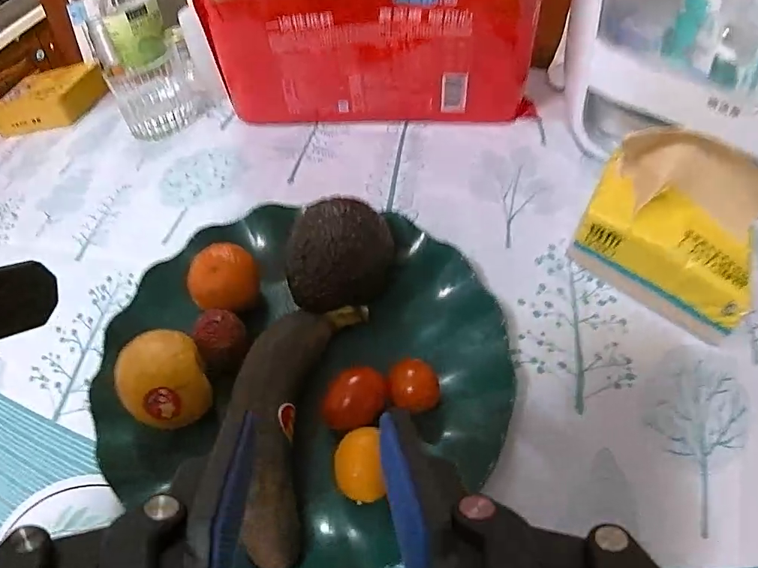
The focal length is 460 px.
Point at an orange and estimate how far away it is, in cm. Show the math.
Location: (224, 280)
Endpoints: (187, 274), (258, 279)
Apparent size = √((258 − 187)² + (279 − 274)²) = 71 px
Physical size ≈ 4.5 cm
Depth = focal length × physical size ÷ apparent size = 460 × 4.5 ÷ 71 = 29.2 cm
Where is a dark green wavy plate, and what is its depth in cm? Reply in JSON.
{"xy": [437, 314], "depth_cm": 26.5}
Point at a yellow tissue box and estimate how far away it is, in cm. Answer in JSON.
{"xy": [53, 97], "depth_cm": 48.6}
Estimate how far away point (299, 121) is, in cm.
41.6
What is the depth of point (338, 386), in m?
0.225
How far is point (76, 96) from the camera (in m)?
0.508
